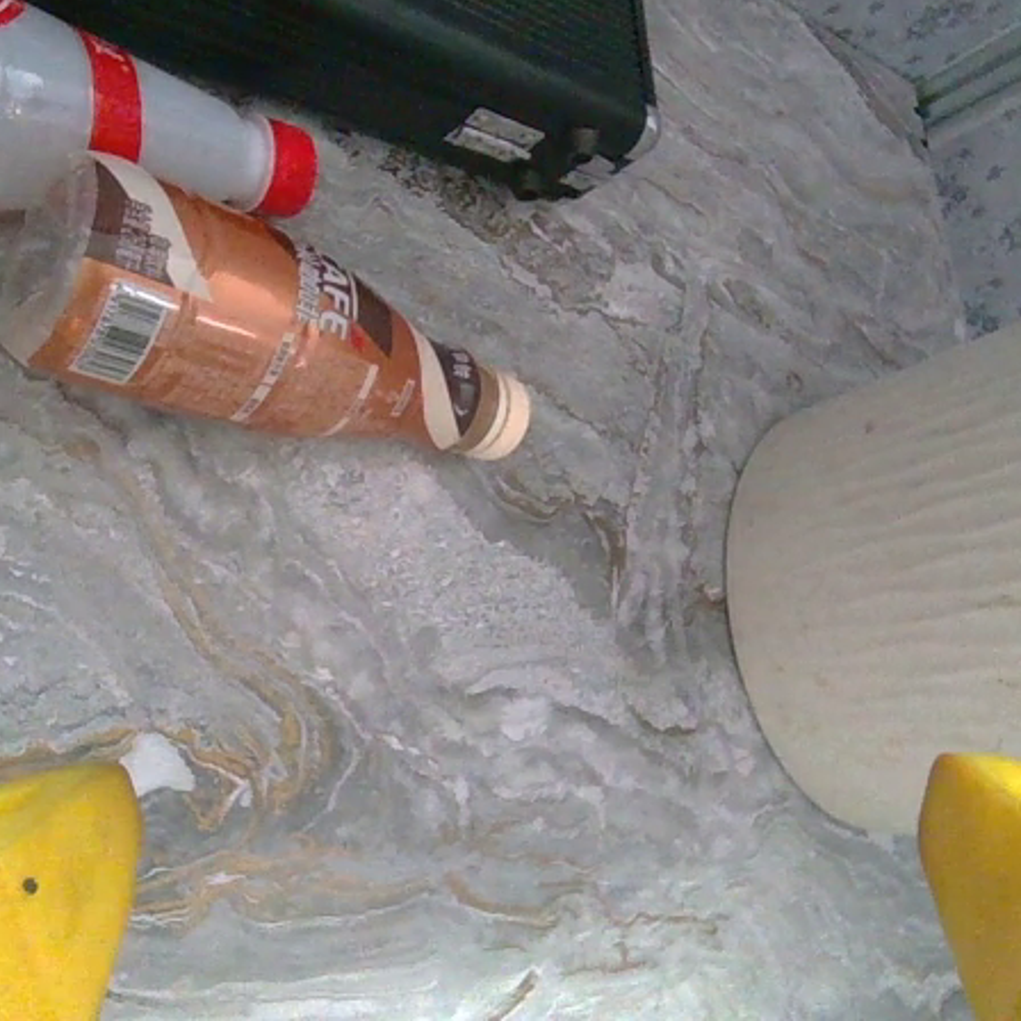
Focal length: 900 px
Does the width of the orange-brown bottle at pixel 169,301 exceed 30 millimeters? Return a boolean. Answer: true
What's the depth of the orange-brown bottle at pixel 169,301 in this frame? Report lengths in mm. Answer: 214 millimeters
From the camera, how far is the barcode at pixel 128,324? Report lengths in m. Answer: 0.21 meters
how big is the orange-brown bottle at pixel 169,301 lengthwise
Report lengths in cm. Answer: 16 centimeters
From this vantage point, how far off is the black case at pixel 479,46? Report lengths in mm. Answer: 298 millimeters
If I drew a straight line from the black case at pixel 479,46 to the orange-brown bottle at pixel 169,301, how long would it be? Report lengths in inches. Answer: 6 inches
